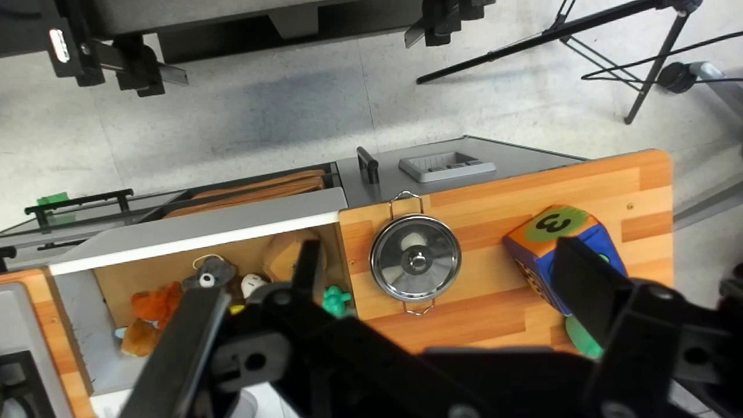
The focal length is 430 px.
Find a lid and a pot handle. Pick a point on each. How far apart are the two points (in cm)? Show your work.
Lid: at (416, 251), depth ~ 47.3 cm
Pot handle: at (408, 311), depth ~ 50.9 cm
Offset across the image ~ 7.5 cm
Depth offset = 50.9 - 47.3 = 3.6 cm
Straight-line distance = sqrt(offset across the image**2 + depth offset**2) = sqrt(7.5**2 + 3.6**2) = 8.3 cm
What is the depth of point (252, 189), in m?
0.88
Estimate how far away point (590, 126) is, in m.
1.11
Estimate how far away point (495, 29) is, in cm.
103.0
